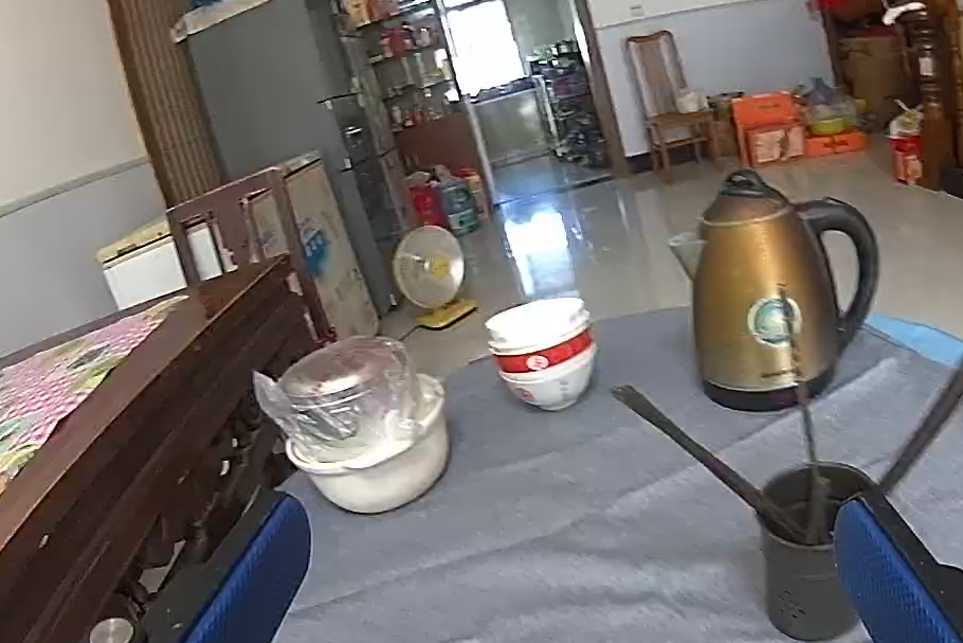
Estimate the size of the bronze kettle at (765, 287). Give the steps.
Real size ~ 21.7 cm
Edge pixels: (724, 405), (794, 205)
Apparent size = sqrt((794 - 724)**2 + (405 - 205)**2) = 212 px
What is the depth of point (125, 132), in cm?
202.3
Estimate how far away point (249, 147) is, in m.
2.75
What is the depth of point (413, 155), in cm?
439.8
